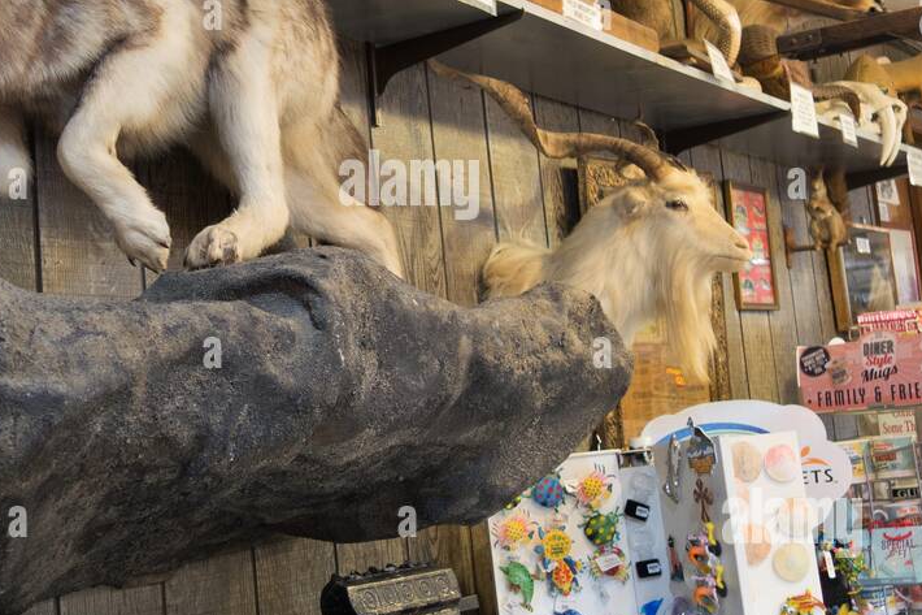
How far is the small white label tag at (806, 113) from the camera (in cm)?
389.8
